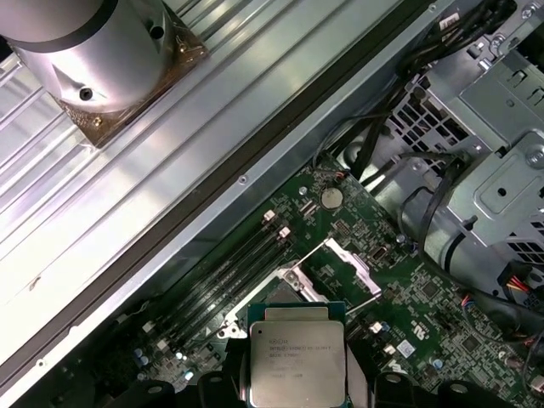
- The cpu cover seen at (x=348, y=259) from the spot at (x=246, y=342), distance? Tell me briefly.
- About 143 mm apart.
- In this picture, how far from the camera is the spot at (x=299, y=348)? Tell me briefly.
- Close to 141 mm.
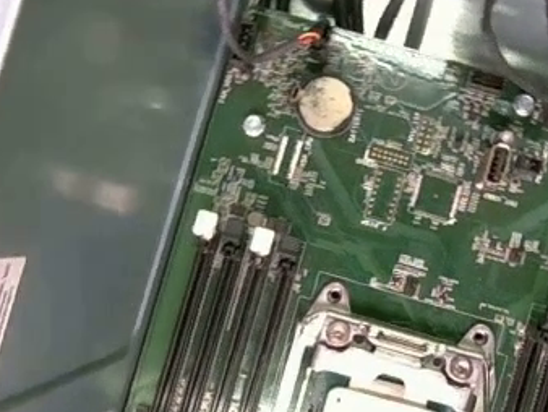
- The spot at (x=255, y=224) from the spot at (x=73, y=135), distance? Tell me briefly.
- About 99 mm apart.
- In this picture, how far from the camera is the spot at (x=227, y=291)? Tell me briefly.
- Close to 237 mm.
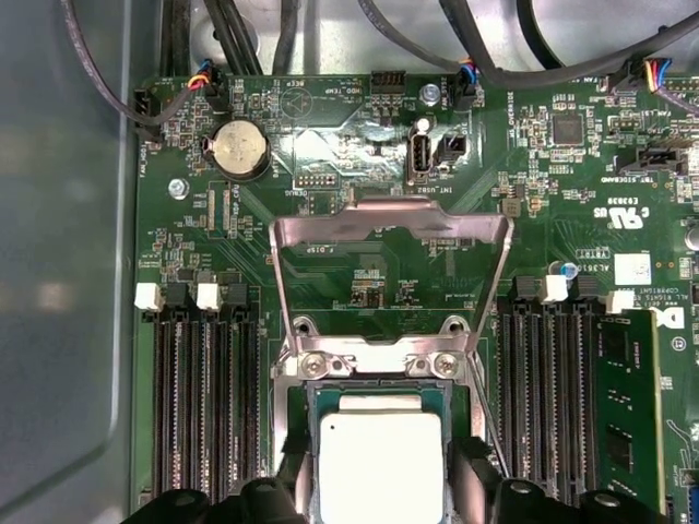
- The spot at (x=59, y=306) from the spot at (x=95, y=347), distance? Tell me briefly.
- About 23 mm apart.
- In this picture, how far from the camera is the spot at (x=591, y=452)? Tell me briefly.
- Close to 151 mm.
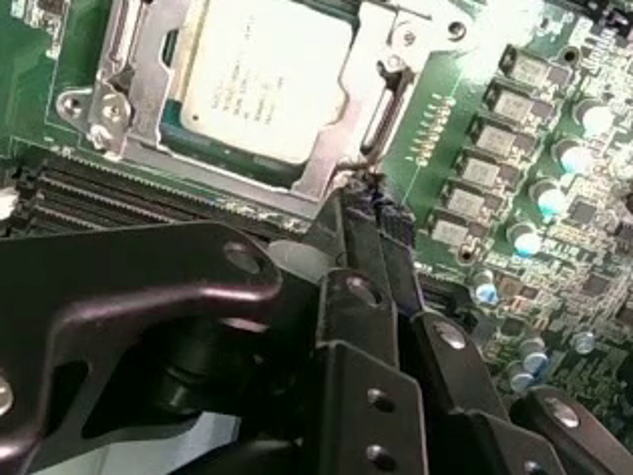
- The spot at (x=525, y=373) from the spot at (x=35, y=349), distance? Tell me briefly.
- About 210 mm apart.
- In this picture, how far from the camera is the spot at (x=252, y=153)? Tell me briefly.
- Close to 232 mm.
